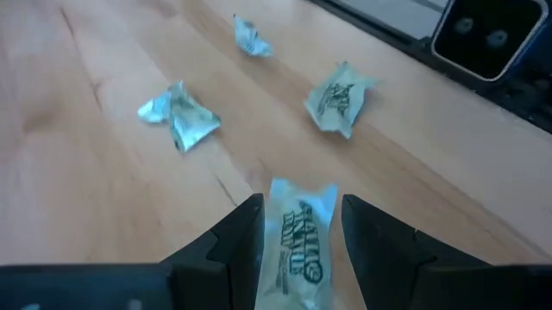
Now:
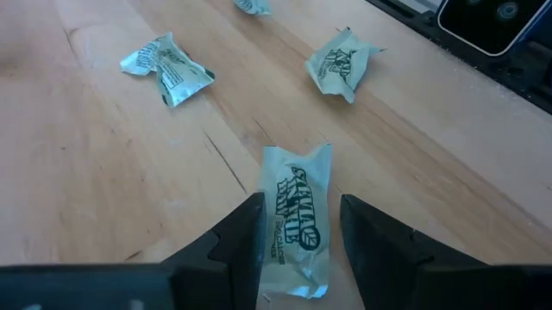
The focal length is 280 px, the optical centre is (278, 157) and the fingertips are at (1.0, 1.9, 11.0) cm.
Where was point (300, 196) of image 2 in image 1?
[306, 231]
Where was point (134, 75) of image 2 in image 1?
[150, 123]
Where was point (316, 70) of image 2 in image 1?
[315, 107]
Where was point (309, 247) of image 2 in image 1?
[312, 280]
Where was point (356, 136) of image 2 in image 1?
[356, 170]
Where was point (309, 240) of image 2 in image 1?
[313, 274]
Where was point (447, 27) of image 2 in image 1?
[442, 54]
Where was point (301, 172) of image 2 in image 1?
[308, 208]
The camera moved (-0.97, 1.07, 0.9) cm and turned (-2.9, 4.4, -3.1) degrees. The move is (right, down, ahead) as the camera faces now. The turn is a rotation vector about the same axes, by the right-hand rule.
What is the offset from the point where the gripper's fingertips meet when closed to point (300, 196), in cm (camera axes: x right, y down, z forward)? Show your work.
In image 1: (306, 231)
Lens distortion: small
Without the rotation = (306, 231) rotated by (2.9, -4.4, 3.1) degrees = (281, 217)
Parallax in y = 217 − 196 = 21 px
Pixels from centre = 217 − 157 = 60 px
Depth = (focal length × move down − pixels from centre × move ahead) ÷ parallax = (280 × 1.07 − 60 × 0.9) ÷ 21 = (299.6 − 54) ÷ 21 = 245.6 ÷ 21 = 11.7 cm
Right of the camera = (x − centre x) × depth ÷ focal length = (300 − 278) × 11.7 ÷ 280 = 0.9 cm
Down from the camera = (y − centre y) × depth ÷ focal length = (196 − 157) × 11.7 ÷ 280 = 1.6 cm
From the fingertips = (right, down, depth) − fingertips = (0.9, 1.6, 11.7) − (1.0, 1.9, 11.0) = (-0.1, -0.3, 0.7) cm
Would the fingertips close on that exact spot? maybe
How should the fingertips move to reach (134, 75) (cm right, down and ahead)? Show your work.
In image 1: (150, 123)
Lens distortion: small
Without the rotation = (150, 123) rotated by (2.9, -4.4, 3.1) degrees = (124, 99)
Parallax in y = 99 − 75 = 24 px
Pixels from centre = 99 − 157 = -58 px
Depth = (focal length × move down − pixels from centre × move ahead) ÷ parallax = (280 × 1.07 − (-58) × 0.9) ÷ 24 = (299.6 − (-52.2)) ÷ 24 = 351.8 ÷ 24 = 14.7 cm
Right of the camera = (x − centre x) × depth ÷ focal length = (134 − 278) × 14.7 ÷ 280 = -7.6 cm
Down from the camera = (y − centre y) × depth ÷ focal length = (75 − 157) × 14.7 ÷ 280 = -4.3 cm
From the fingertips = (right, down, depth) − fingertips = (-7.6, -4.3, 14.7) − (1.0, 1.9, 11.0) = (-8.6, -6.2, 3.7) cm
Would the fingertips close on that exact spot? no
